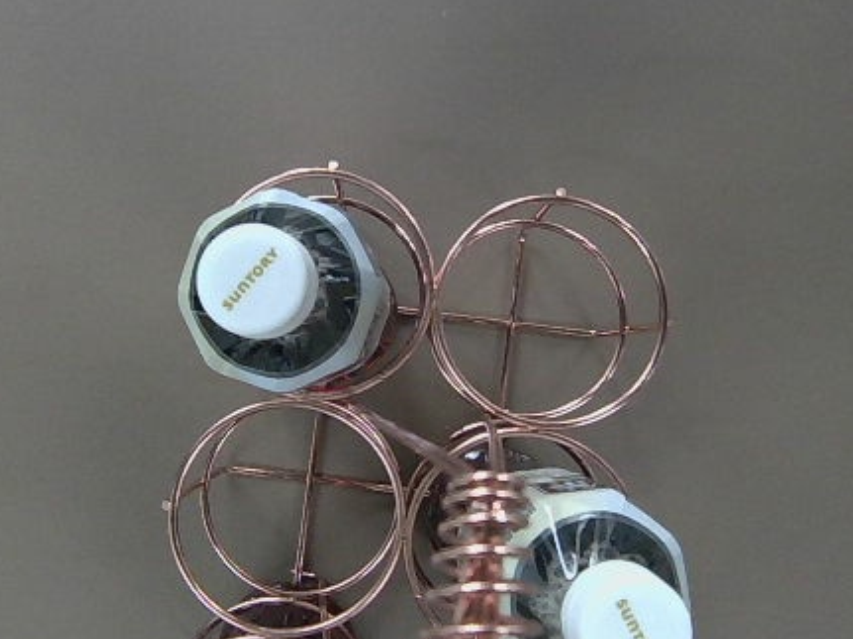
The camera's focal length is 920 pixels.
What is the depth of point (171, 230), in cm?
45.9
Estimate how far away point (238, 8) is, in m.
0.465
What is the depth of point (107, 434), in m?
0.454
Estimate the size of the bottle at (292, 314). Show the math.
Actual size ≈ 6.2 cm
Edge pixels: (234, 204), (328, 382)
Apparent size = √((328 - 234)² + (382 - 204)²) = 201 px
